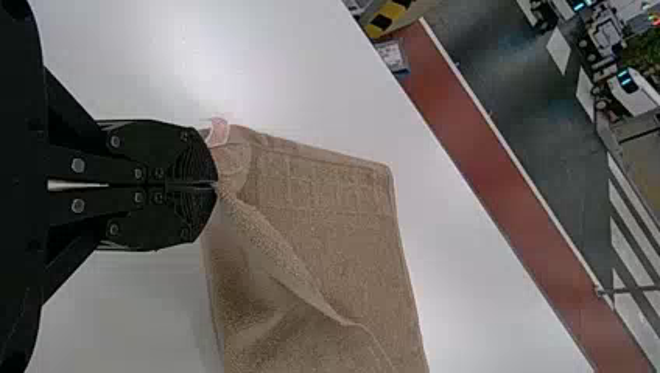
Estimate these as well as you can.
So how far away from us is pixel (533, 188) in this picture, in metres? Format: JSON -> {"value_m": 2.916}
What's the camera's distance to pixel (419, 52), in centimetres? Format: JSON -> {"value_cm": 252.7}
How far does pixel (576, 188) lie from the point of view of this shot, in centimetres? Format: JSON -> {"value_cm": 360.7}
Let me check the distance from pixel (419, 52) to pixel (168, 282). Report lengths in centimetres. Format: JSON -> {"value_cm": 264.4}
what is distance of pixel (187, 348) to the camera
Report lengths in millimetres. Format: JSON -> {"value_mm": 234}
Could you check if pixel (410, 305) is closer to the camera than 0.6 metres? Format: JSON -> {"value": true}
